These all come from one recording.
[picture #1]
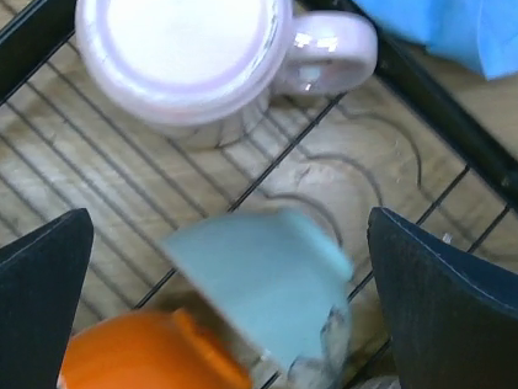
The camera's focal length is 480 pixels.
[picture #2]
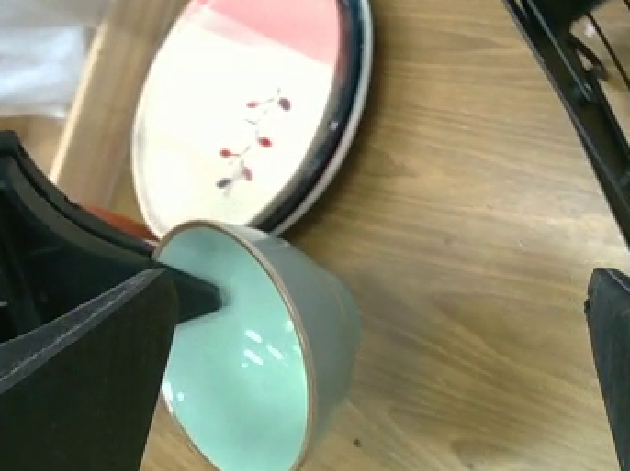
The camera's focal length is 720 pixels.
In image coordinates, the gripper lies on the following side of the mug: right.
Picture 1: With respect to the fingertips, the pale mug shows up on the left side of the frame.
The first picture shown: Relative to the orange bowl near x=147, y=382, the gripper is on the right.
